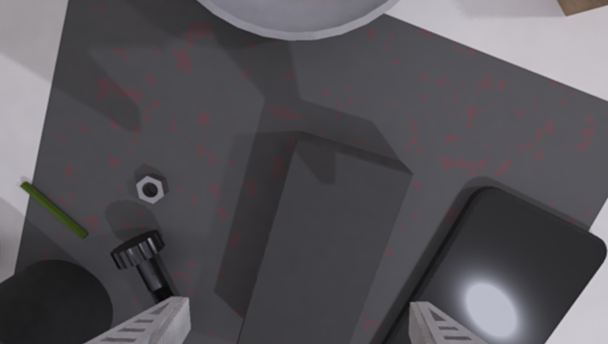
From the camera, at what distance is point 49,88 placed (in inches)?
7.19

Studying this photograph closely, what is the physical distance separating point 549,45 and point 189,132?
0.179m

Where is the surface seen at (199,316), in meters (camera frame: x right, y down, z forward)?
(-0.060, 0.082, 0.209)

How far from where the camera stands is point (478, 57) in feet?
0.548

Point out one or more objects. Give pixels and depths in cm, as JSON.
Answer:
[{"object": "nut", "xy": [146, 191], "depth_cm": 18.9}, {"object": "bolt", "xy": [144, 262], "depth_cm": 18.4}, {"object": "cylinder", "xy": [31, 317], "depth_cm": 16.7}, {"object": "phone", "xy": [501, 278], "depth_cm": 18.5}]

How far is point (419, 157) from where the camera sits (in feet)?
0.591

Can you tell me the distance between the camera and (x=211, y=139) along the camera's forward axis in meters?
0.184

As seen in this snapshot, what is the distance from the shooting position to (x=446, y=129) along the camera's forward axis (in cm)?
17.6

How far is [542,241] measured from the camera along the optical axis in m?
0.179

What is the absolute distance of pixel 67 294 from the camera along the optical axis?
187 millimetres

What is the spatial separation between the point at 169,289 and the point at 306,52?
14.1cm

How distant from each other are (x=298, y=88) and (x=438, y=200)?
9.2cm

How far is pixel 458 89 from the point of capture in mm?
171

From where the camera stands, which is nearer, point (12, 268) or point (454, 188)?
point (454, 188)

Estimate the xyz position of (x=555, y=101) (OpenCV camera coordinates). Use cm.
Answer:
(12.2, -3.4, 17.0)

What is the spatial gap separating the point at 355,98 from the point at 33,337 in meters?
0.180

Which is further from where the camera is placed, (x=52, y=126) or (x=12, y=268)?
(x=12, y=268)
